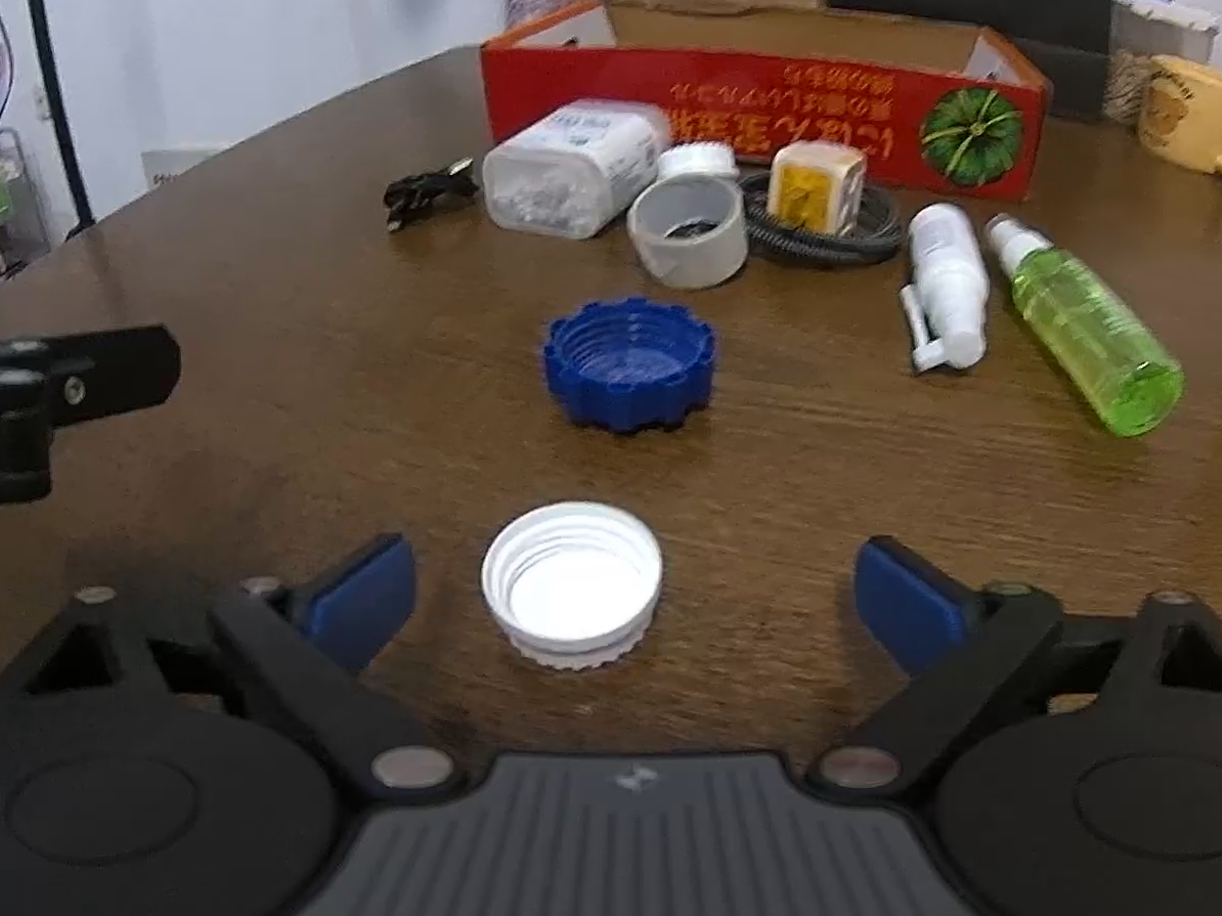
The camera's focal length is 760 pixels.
The red cardboard box near (x=942, y=103) won't move. To reach it, does the white cap near (x=572, y=574) go up or down in the image? Answer: up
For the white cap near (x=572, y=574) to end up at the green bottle, does it shift right or left? Answer: right
relative to the red cardboard box near (x=942, y=103), is the white cap near (x=572, y=574) left or right in the picture? Answer: left
To get the white cap near (x=572, y=574) over to the red cardboard box near (x=942, y=103), would it have to move closer to the camera or farther from the camera? Answer: farther
